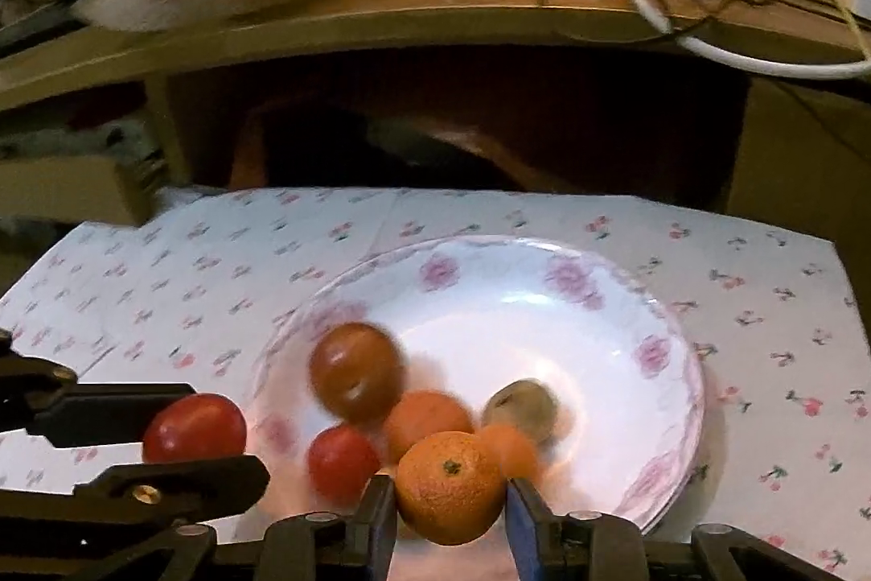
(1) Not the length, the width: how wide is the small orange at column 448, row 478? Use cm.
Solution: Approximately 3 cm.
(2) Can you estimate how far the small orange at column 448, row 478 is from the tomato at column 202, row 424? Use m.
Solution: Approximately 0.08 m.
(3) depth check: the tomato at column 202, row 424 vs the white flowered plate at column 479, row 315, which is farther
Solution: The white flowered plate.
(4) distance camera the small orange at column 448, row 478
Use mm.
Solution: Approximately 138 mm.
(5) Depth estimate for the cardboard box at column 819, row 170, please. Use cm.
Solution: Approximately 29 cm.
